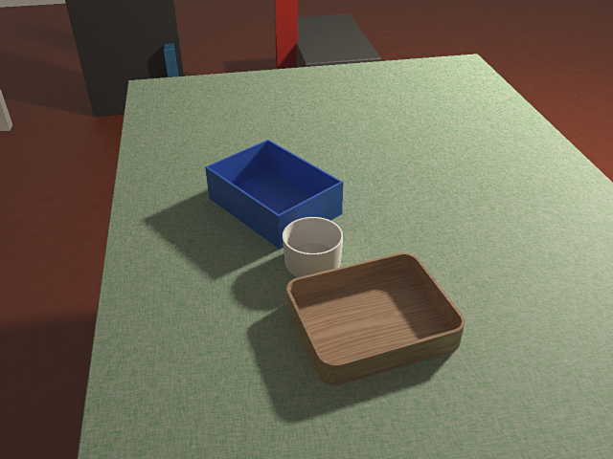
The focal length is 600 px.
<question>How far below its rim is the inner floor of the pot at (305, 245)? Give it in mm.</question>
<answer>58 mm</answer>
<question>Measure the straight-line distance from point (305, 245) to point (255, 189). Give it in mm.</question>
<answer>216 mm</answer>
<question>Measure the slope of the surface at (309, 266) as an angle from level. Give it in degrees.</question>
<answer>87°</answer>
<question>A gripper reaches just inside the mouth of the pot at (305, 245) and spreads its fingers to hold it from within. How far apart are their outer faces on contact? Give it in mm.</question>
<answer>101 mm</answer>
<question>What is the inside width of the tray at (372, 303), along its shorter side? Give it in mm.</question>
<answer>185 mm</answer>
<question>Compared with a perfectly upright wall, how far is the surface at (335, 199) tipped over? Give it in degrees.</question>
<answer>0°</answer>
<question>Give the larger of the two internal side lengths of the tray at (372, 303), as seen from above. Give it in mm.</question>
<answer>229 mm</answer>
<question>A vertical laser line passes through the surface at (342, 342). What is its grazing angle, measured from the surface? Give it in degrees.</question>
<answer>90°</answer>
